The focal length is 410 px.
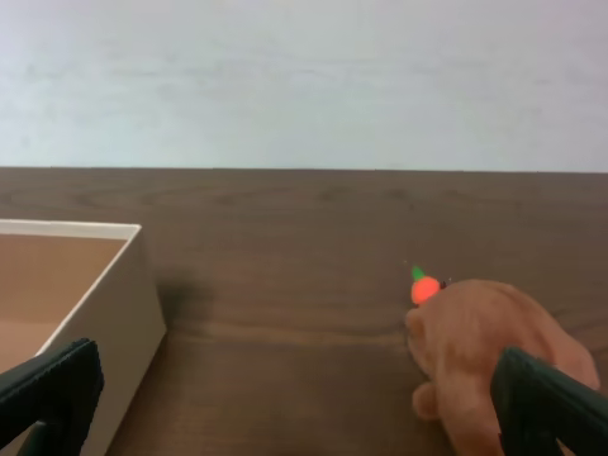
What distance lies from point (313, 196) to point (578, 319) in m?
0.31

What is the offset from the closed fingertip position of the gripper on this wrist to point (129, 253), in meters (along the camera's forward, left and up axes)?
(0.170, 0.111, 0.017)

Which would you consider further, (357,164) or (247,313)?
(357,164)

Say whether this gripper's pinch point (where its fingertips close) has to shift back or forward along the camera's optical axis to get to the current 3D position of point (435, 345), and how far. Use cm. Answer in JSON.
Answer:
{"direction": "forward", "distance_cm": 16.5}

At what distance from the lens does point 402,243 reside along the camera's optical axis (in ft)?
1.46

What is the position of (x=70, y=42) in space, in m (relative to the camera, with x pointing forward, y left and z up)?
(0.530, 0.311, 0.247)

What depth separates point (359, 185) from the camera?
568 millimetres

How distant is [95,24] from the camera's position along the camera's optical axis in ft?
1.70

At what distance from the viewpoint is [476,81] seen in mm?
536

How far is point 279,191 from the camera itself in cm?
55.2

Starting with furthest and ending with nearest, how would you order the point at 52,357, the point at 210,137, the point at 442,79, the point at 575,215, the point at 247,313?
the point at 210,137 → the point at 442,79 → the point at 575,215 → the point at 247,313 → the point at 52,357

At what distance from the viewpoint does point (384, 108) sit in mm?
558

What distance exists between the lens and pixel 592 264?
16.37 inches

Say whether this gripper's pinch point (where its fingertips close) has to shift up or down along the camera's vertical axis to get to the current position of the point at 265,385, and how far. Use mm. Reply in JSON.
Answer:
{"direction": "down", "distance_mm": 78}

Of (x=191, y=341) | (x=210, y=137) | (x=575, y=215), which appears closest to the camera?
(x=191, y=341)

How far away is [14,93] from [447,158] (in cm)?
62.8

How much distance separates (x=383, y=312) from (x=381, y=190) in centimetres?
23.8

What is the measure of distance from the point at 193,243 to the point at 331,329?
19.0 centimetres

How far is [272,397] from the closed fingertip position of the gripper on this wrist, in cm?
20.6

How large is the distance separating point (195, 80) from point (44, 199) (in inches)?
10.12

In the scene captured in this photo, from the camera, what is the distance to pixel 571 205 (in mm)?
519

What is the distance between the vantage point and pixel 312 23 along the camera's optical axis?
506mm

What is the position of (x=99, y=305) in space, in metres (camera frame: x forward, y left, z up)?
(0.231, 0.117, -0.045)

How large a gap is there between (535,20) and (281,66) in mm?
311

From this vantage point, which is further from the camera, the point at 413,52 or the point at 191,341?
the point at 413,52

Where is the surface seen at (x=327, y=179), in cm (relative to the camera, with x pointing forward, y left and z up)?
(58.4, -3.3, 6.9)
